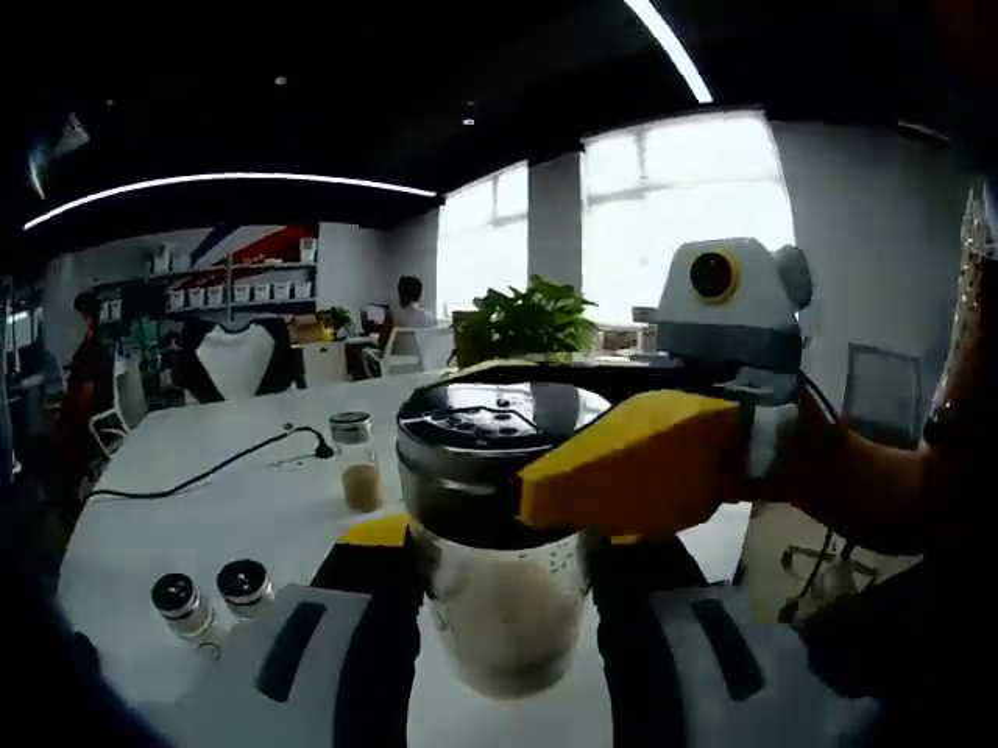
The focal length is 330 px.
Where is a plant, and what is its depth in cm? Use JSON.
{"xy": [535, 320], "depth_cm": 93.9}
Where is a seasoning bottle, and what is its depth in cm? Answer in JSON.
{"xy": [351, 429], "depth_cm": 35.6}
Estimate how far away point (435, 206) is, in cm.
421.0
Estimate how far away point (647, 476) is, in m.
0.05
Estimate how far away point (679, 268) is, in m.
0.15
